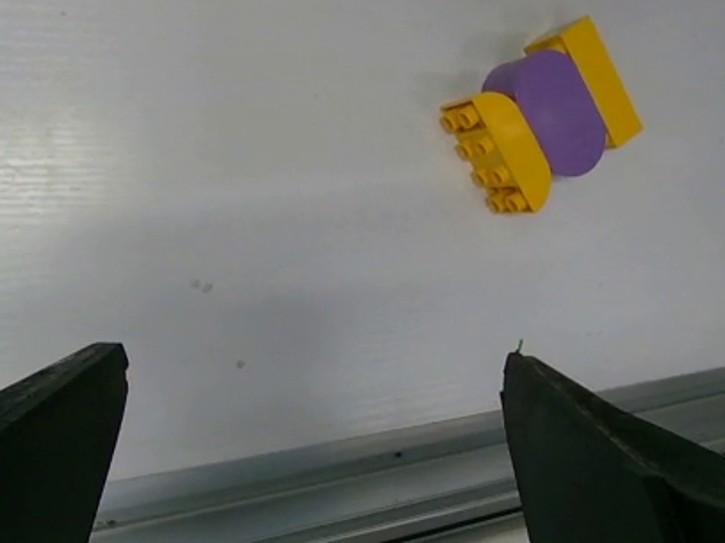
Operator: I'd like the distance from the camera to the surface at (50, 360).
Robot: About 29.1 centimeters.
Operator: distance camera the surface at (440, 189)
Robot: About 35.1 centimeters.
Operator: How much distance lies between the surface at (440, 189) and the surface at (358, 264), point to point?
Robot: About 5.7 centimeters.
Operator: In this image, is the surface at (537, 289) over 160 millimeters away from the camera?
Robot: Yes.
